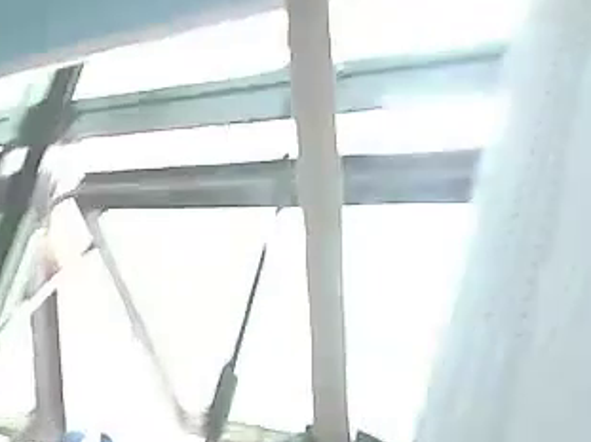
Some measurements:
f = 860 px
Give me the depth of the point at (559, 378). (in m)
0.599 m
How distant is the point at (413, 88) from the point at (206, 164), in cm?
41.3 cm
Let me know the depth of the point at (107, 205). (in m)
1.454 m
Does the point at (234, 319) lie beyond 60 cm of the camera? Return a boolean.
true
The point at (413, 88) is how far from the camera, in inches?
40.7 in
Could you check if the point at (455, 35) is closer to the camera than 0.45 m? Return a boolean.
false
